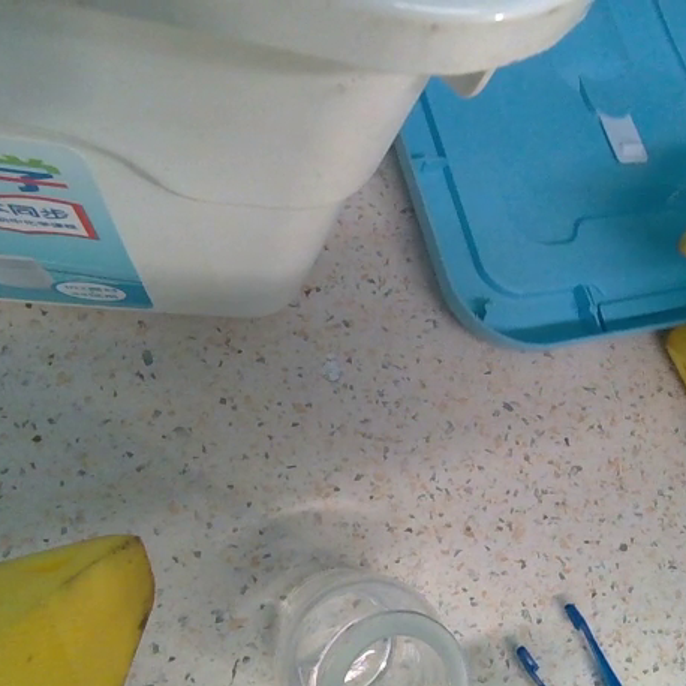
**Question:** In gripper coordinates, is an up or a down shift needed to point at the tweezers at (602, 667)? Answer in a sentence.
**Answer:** Shift down.

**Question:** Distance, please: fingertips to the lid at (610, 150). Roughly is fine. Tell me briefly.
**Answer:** Distance from the fingertips to the lid at (610, 150): 0.25 m.

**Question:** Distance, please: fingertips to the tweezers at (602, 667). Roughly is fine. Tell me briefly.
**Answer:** Distance from the fingertips to the tweezers at (602, 667): 0.16 m.

